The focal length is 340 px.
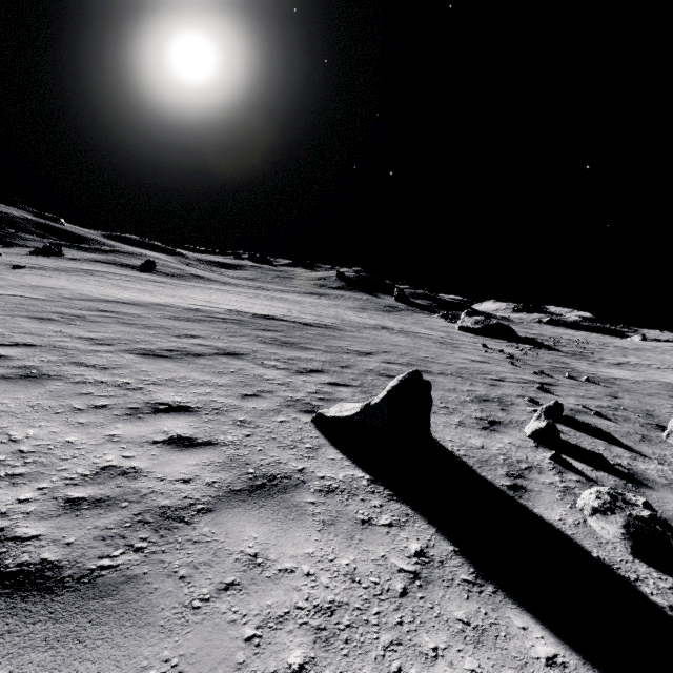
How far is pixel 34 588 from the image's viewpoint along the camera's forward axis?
185 centimetres

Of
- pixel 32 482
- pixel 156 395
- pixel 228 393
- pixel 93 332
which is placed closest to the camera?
pixel 32 482

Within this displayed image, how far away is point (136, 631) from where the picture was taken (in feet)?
5.68

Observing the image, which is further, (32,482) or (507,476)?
(507,476)

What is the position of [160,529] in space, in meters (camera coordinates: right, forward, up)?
(-1.28, 2.44, -1.40)

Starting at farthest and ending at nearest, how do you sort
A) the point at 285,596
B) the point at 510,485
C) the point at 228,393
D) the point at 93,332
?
the point at 93,332 > the point at 228,393 > the point at 510,485 > the point at 285,596

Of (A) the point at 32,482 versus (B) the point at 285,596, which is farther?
(A) the point at 32,482

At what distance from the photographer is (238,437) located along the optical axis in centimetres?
411

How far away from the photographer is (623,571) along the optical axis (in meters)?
2.94

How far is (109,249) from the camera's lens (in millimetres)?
53344

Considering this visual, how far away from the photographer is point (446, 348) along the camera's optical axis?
17.6 m

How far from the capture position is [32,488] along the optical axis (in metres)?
2.61

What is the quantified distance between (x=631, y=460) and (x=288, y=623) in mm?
6879

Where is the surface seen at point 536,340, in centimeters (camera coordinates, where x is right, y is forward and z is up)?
(2232, 3750, -41)

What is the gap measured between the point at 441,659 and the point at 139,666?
1.56 metres

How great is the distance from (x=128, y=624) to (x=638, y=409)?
13.7 metres

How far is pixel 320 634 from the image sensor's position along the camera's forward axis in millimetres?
1893

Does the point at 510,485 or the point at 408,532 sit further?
the point at 510,485

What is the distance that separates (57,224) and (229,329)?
72.4 metres

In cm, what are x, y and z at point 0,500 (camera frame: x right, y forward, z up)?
(-243, 244, -118)

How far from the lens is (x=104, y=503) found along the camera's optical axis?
2598mm

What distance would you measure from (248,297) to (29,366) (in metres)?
24.6

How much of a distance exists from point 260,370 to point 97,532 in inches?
207
